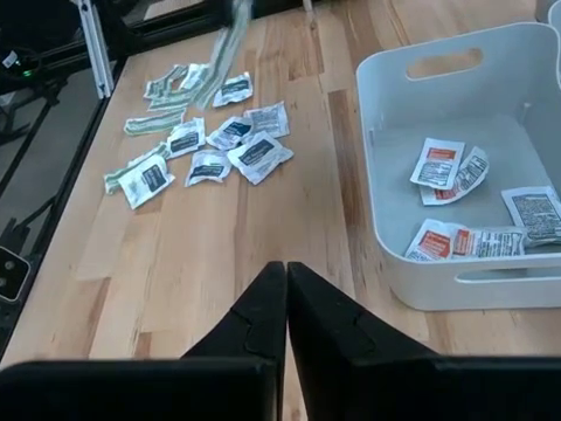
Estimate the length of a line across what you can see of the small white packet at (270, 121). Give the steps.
Actual size ≈ 3.6 cm
Edge pixels: (254, 126), (286, 118)
Size in the image = √((286 − 254)² + (126 − 118)²) = 33 px
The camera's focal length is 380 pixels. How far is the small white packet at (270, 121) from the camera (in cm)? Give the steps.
Distance from the camera = focal length × actual size ÷ size in the image = 380 × 3.6 ÷ 33 = 41.5 cm
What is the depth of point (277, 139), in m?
0.401
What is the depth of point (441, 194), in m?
0.298
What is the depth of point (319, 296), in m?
0.081
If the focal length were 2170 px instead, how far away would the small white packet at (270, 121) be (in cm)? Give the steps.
Distance from the camera = focal length × actual size ÷ size in the image = 2170 × 3.6 ÷ 33 = 236.7 cm
